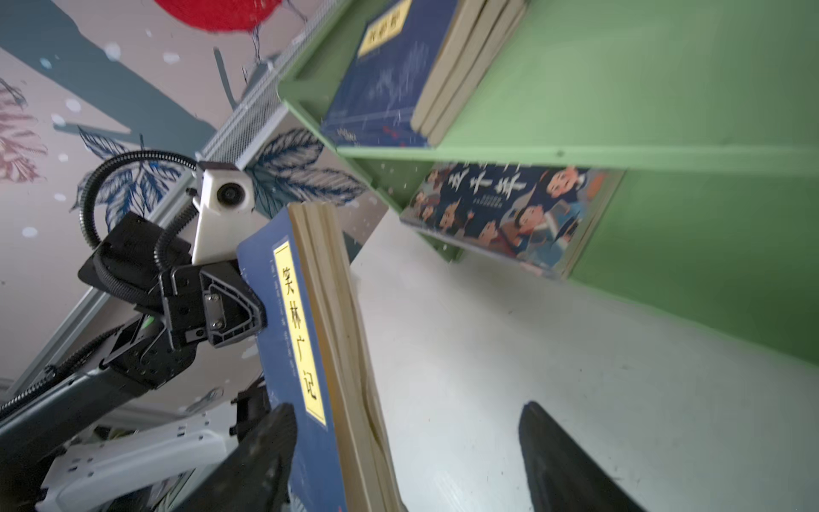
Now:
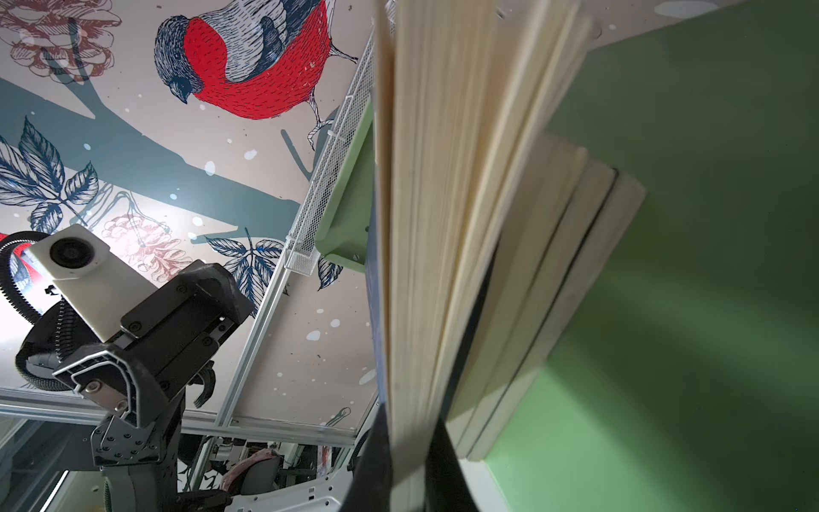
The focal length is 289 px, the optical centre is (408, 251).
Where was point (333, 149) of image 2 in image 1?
[269, 83]
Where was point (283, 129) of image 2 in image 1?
[217, 48]
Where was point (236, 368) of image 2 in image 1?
[68, 316]
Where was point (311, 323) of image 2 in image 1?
hidden
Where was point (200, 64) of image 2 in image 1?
out of view
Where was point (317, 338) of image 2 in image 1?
hidden
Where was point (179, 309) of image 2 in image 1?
moved
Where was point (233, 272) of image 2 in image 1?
[107, 182]
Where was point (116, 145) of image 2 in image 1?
out of view
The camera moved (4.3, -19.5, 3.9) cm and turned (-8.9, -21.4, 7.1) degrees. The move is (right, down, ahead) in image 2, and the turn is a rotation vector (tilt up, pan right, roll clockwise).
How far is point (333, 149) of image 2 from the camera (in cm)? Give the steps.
In image 1: (269, 83)
Lens distortion: small, but non-square pixels can throw off triangulation
Depth ≈ 54.1 cm
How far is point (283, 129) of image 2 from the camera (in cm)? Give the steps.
In image 1: (217, 48)
Lens distortion: small, but non-square pixels can throw off triangulation
Depth ≈ 55.1 cm
